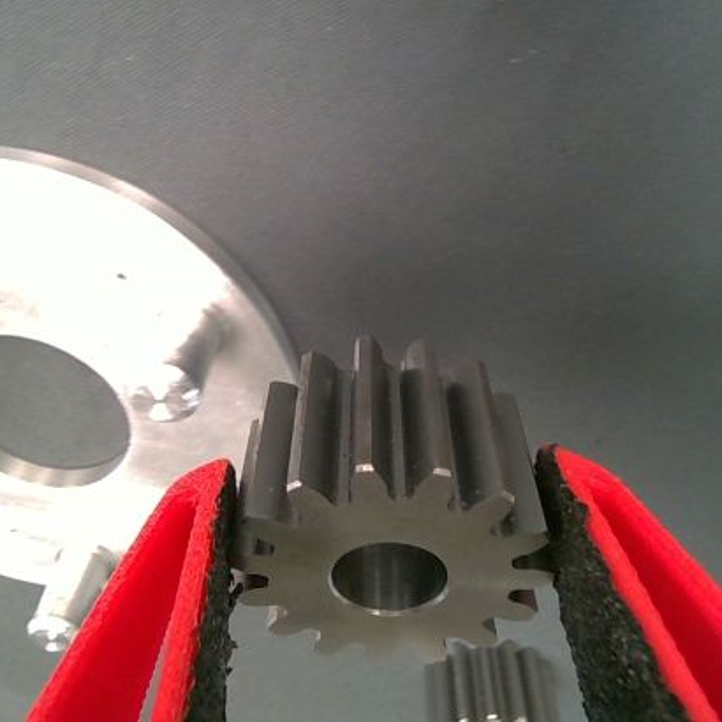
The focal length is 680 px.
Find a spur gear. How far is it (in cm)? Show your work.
Location: (393, 527)
Edge pixels: (242, 488), (539, 507)
Apparent span = √((539 - 242)² + (507 - 488)²) = 298 px
Real span ≈ 3.7 cm
Depth = focal length × real span / apparent span = 680 × 3.7 / 298 = 8.4 cm
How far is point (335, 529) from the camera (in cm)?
8.2
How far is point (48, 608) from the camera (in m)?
0.175
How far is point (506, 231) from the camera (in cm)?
14.1
